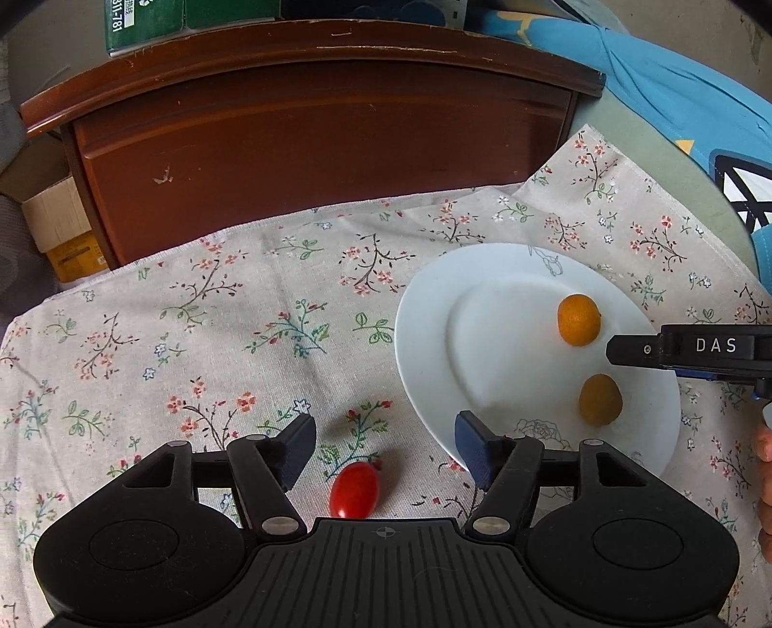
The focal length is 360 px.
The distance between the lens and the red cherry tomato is 6 inches.
